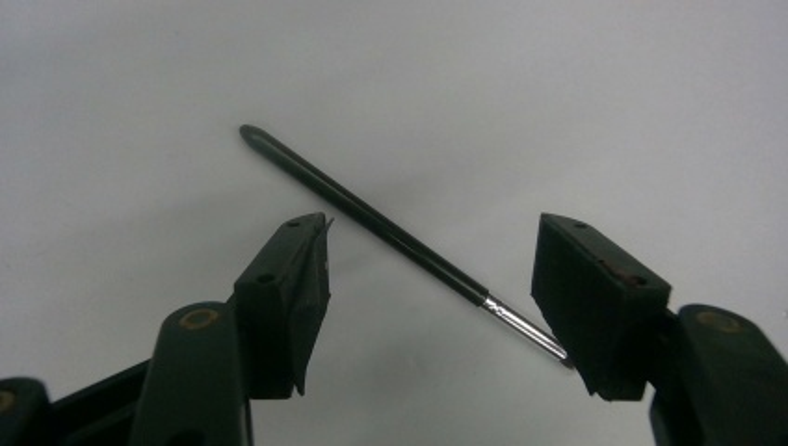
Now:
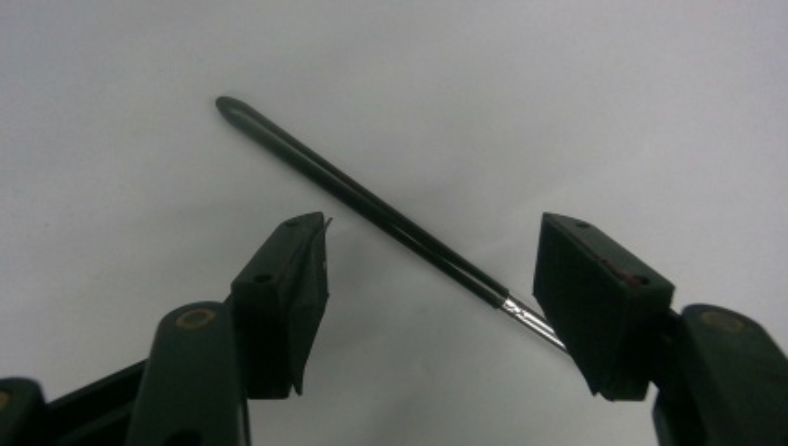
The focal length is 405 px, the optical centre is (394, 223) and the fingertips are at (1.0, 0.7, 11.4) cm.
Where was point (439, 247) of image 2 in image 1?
[425, 251]
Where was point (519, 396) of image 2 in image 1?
[502, 390]
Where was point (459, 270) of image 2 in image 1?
[444, 272]
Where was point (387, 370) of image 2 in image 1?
[383, 366]
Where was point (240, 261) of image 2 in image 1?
[243, 262]
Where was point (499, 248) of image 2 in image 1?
[482, 248]
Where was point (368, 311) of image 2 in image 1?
[365, 310]
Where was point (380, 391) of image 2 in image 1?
[376, 386]
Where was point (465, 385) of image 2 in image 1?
[453, 380]
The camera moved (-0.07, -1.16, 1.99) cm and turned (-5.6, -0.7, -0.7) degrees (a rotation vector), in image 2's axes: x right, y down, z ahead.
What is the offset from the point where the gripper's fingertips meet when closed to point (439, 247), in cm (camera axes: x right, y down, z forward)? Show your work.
Match in image 1: (425, 251)
Lens distortion: small
Corrected for the turn = (425, 251) rotated by (5.6, 0.7, 0.7) degrees = (430, 212)
Shift in y = 212 − 247 = -35 px
Pixels from centre = 212 − 223 = -11 px
Depth = (focal length × move down − pixels from centre × move ahead) / shift = (405 × (-1.16) − (-11) × 1.99) / (-35) = (-469.8 − (-21.89)) / (-35) = -447.91 / (-35) = 12.8 cm
Right of the camera = (x − centre x) × depth / focal length = (439 − 394) × 12.8 / 405 = 1.4 cm
Down from the camera = (y − centre y) × depth / focal length = (247 − 223) × 12.8 / 405 = 0.8 cm
From the fingertips = (right, down, depth) − fingertips = (1.4, 0.8, 12.8) − (1.0, 0.7, 11.4) = (0.4, 0.1, 1.4) cm
Would the fingertips close on that exact spot? maybe
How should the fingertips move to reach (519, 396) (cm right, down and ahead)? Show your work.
Match in image 1: (502, 390)
Lens distortion: small
Corrected for the turn = (502, 390) rotated by (5.6, 0.7, 0.7) degrees = (502, 347)
Shift in y = 347 − 396 = -49 px
Pixels from centre = 347 − 223 = 124 px
Depth = (focal length × move down − pixels from centre × move ahead) / shift = (405 × (-1.16) − 124 × 1.99) / (-49) = (-469.8 − 246.76) / (-49) = -716.56 / (-49) = 14.6 cm
Right of the camera = (x − centre x) × depth / focal length = (519 − 394) × 14.6 / 405 = 4.5 cm
Down from the camera = (y − centre y) × depth / focal length = (396 − 223) × 14.6 / 405 = 6.2 cm
From the fingertips = (right, down, depth) − fingertips = (4.5, 6.2, 14.6) − (1.0, 0.7, 11.4) = (3.5, 5.5, 3.2) cm
Would the fingertips close on that exact spot? no
